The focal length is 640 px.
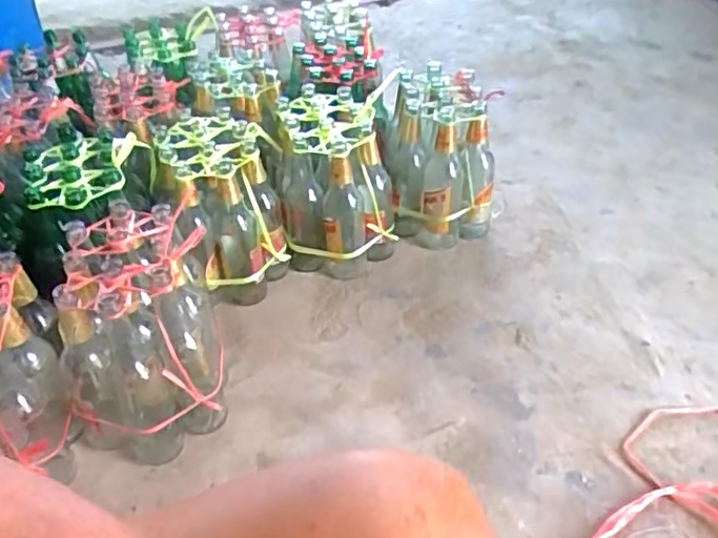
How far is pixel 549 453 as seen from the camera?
883mm

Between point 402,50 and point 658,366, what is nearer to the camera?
point 658,366

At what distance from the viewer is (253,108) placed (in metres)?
1.122

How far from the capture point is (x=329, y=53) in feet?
4.157

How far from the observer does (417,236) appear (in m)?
1.253

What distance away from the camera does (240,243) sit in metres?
1.048

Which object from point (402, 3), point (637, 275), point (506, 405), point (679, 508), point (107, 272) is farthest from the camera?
point (402, 3)

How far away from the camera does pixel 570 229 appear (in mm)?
1298

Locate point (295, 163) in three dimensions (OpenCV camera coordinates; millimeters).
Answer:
(-105, -176, 1056)

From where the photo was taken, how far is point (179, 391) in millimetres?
817

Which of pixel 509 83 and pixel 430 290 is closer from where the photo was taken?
pixel 430 290

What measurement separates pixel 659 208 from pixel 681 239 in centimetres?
11.9

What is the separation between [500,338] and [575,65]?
1354 mm

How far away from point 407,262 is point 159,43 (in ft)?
2.284

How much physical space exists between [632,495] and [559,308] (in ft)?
1.122

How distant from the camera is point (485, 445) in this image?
88.0 centimetres

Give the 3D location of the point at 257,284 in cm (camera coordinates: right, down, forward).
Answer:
(-17.4, 2.6, 107.7)

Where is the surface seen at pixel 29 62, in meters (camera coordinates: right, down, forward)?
(-0.712, -0.447, 1.340)

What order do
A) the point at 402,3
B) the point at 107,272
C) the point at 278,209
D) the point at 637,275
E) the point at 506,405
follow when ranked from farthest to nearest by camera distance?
the point at 402,3 → the point at 637,275 → the point at 278,209 → the point at 506,405 → the point at 107,272

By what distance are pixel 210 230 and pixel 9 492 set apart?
2.784 feet

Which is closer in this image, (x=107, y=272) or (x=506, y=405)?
(x=107, y=272)

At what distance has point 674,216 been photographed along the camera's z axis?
134.4 centimetres

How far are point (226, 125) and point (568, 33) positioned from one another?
1.917m
